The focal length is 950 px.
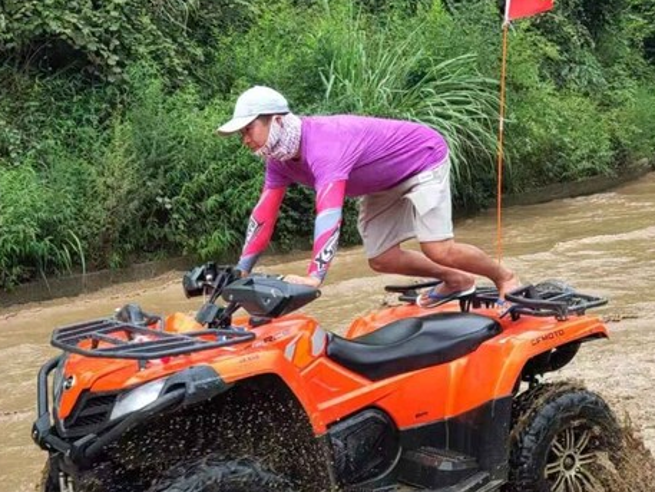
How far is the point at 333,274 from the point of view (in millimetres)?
10587

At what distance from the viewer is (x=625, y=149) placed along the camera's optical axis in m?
20.5

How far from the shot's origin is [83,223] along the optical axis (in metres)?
10.9

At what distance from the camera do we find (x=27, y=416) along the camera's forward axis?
586 centimetres

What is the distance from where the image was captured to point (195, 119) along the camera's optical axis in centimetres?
1244

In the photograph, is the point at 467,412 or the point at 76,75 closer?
the point at 467,412

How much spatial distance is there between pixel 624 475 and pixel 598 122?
636 inches

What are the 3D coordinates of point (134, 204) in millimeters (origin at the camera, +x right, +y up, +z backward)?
(-2310, 492, -11325)

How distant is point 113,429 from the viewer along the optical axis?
2858 mm

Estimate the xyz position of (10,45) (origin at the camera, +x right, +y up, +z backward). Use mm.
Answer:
(-4378, 2763, -13177)

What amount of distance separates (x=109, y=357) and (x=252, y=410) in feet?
1.90

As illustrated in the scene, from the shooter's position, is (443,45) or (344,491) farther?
(443,45)

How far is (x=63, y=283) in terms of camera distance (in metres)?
10.7

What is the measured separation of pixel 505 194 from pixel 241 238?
6.15 m

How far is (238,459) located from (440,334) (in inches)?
42.8

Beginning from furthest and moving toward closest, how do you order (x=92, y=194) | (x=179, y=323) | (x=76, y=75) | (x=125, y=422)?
(x=76, y=75), (x=92, y=194), (x=179, y=323), (x=125, y=422)

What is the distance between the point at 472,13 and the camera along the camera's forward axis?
16.6 metres

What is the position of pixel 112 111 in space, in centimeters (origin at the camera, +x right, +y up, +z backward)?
(-303, 189, -1342)

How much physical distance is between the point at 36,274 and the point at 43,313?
1.13 meters

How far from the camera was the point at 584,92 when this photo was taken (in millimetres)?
22660

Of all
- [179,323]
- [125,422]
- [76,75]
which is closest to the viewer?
[125,422]

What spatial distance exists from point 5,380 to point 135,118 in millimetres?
6040

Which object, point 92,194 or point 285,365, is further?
point 92,194
